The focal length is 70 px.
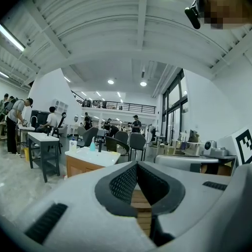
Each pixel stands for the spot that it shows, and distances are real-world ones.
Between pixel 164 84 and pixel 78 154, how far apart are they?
6013 mm

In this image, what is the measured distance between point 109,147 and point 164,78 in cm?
529.6

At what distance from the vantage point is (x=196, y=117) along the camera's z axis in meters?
1.727

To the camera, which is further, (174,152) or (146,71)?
(146,71)

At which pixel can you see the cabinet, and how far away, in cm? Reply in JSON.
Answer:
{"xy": [80, 167], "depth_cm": 71.5}

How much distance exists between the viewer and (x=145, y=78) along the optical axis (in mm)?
5028

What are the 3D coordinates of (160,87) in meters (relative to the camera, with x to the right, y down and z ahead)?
(2.628, -3.071, 5.029)

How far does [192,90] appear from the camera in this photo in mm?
1868

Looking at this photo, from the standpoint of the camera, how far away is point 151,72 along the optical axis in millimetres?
4243

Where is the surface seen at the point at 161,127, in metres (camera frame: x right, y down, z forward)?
(2.746, 0.143, 5.312)

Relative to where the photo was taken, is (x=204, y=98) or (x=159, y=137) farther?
(x=159, y=137)

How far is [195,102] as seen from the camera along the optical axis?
1743 mm

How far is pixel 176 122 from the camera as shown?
3424 mm

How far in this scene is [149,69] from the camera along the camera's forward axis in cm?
408.1

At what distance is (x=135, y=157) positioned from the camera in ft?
7.715

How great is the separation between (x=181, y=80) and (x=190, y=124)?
2.731 metres

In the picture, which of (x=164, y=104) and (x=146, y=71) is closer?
(x=146, y=71)

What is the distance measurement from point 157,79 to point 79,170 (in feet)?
21.388
